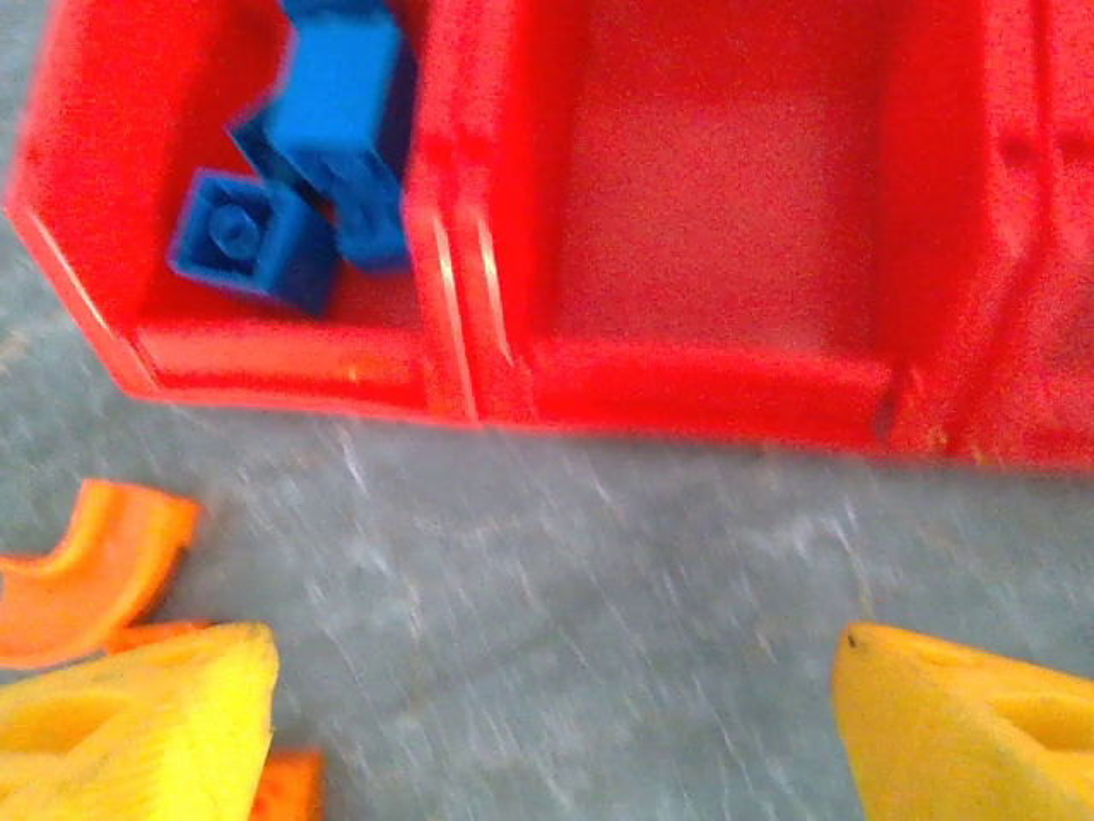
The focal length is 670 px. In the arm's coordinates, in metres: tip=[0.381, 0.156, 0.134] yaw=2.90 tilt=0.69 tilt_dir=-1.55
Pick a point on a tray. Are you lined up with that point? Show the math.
Tray: pixel (684, 385)
Going straight down, the gripper lands at: (633, 597)
Offset right in the image ≈ 0.018 m
Offset up in the image ≈ 0.055 m
Image right, in the arm's axes = (cos(yaw), sin(yaw)) = (cos(2.90), sin(2.90)) = (-0.971, 0.239)
Image up, in the arm's axes = (-sin(yaw), cos(yaw)) = (-0.239, -0.971)
Move = offset right × image right + offset up × image up = 0.018 × (-0.971, 0.239) + 0.055 × (-0.239, -0.971) = (-0.031, -0.049) m
New position = tip + move = (0.381, 0.156) + (-0.031, -0.049) = (0.350, 0.107) m
Length of the move = √((-0.031)² + (-0.049)²) = 0.058 m
Lined up (within 0.02 m)? 0.058 ≥ 0.02, so no
